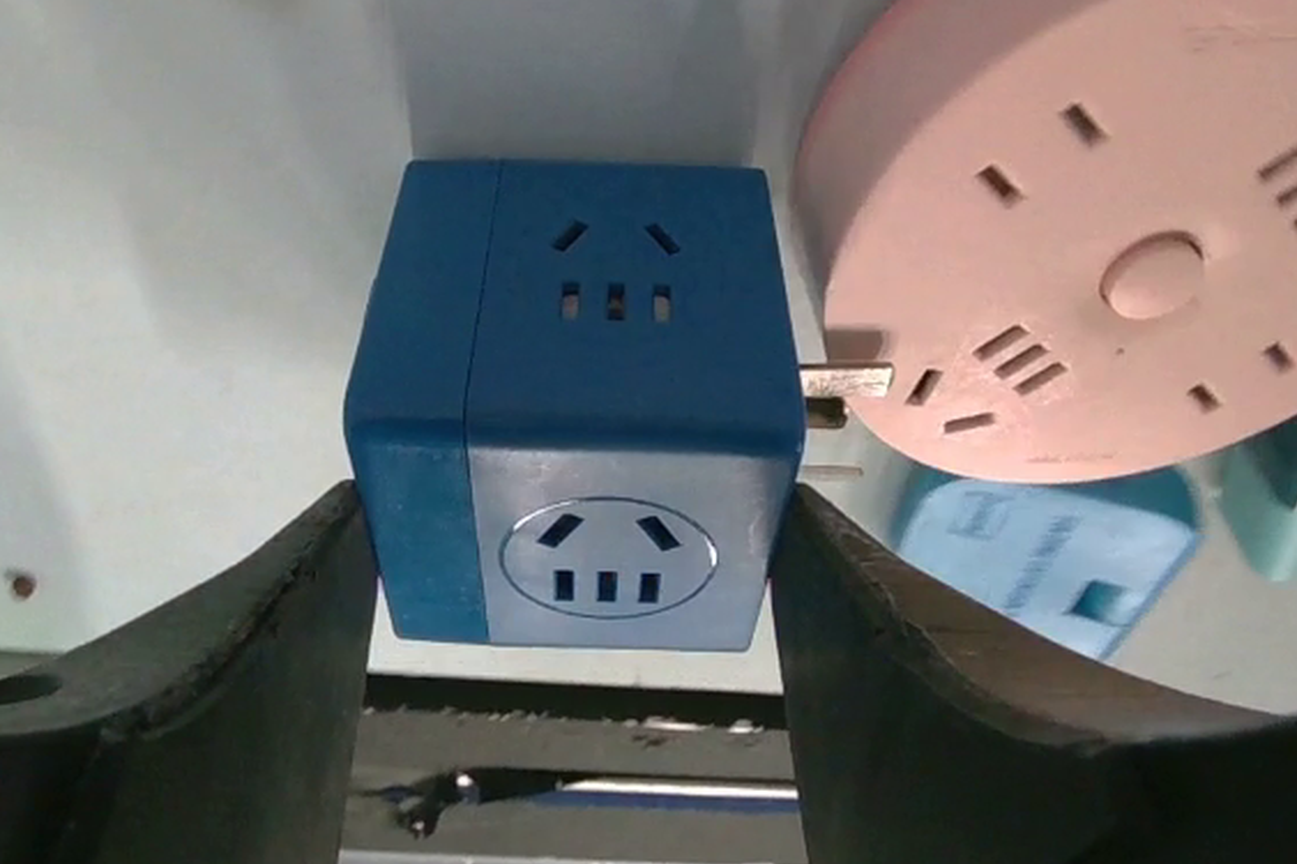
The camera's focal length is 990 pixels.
Operator: Which side of the frame should the arm head for if it wants to avoid the round pink socket hub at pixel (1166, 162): left or right?
Robot: Left
Operator: Suppose the picture is mirrored top-to-bottom. Is the round pink socket hub then to the left or right of the blue cube plug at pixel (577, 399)?
Robot: Right
Operator: Counting pixel rows from the top of the image, which of the blue cube plug or the round pink socket hub has the lower row index?
Robot: The round pink socket hub
